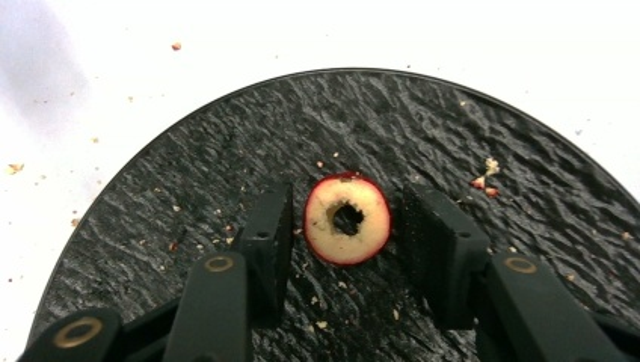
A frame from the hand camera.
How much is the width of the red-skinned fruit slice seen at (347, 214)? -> approx. 2.6 centimetres
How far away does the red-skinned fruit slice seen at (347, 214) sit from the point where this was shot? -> approx. 10.3 centimetres
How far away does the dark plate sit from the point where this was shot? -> approx. 11.3 centimetres
